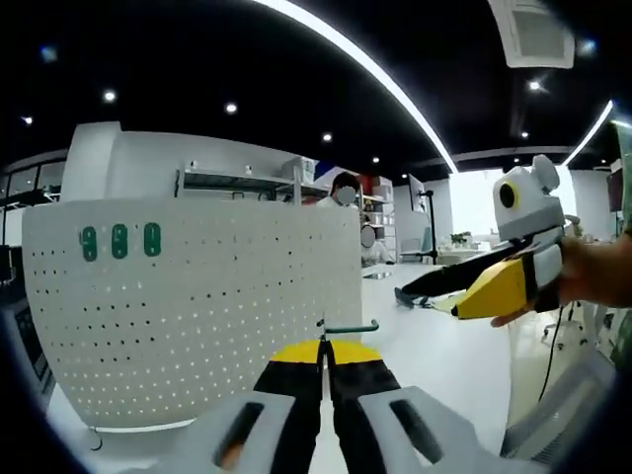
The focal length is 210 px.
Would point (326, 296) be more than 77 centimeters from the camera in this shot? Return a boolean.

false

Judging by depth only, is point (398, 272) nearer to the viewer than point (398, 377)? Return a boolean.

false

Judging from the image, how far is point (398, 377) from point (411, 121) in centimetres?

384.4

Do you think point (411, 121) or point (216, 276) is closer to the camera?

point (216, 276)

